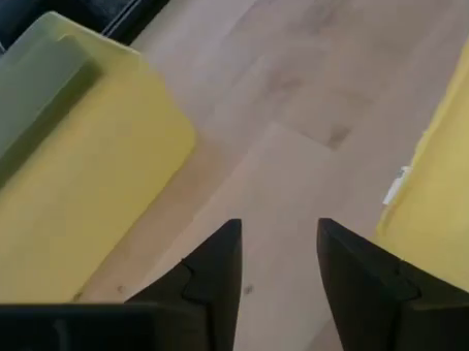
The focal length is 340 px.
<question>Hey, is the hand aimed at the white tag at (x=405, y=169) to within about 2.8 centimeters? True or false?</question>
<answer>False</answer>
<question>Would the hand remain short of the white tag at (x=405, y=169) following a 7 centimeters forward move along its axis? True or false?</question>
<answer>False</answer>
